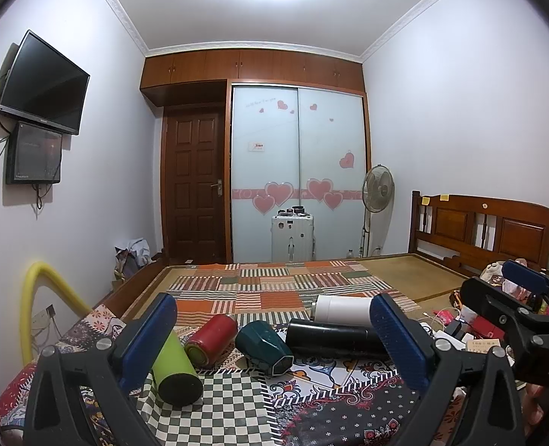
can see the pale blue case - no
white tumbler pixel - (344, 310)
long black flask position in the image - (330, 338)
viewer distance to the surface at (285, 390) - 0.28 m
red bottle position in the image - (213, 334)
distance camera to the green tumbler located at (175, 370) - 0.24 m
